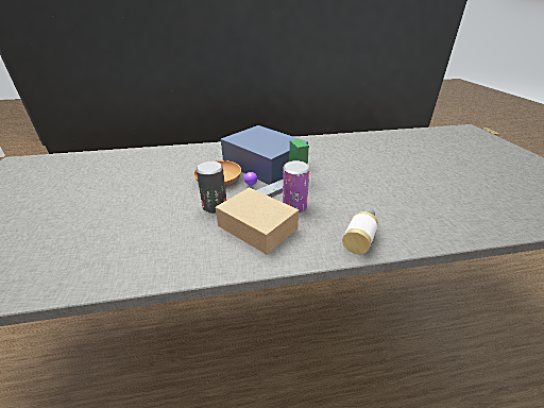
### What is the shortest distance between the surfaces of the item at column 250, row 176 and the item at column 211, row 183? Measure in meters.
0.097 metres

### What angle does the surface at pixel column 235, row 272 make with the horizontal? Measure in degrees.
0 degrees

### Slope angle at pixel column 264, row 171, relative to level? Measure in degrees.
90 degrees

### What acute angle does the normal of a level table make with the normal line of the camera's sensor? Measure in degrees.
56 degrees

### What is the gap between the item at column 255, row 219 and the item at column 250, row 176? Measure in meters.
0.093 metres

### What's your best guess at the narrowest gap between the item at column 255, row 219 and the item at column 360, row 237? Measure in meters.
0.113 metres

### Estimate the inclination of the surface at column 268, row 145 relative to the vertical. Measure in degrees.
90 degrees

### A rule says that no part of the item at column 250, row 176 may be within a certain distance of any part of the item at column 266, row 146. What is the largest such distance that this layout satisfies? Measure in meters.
0.014 metres

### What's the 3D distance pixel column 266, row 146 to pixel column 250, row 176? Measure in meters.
0.119 metres

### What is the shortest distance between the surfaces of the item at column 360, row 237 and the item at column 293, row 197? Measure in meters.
0.127 metres

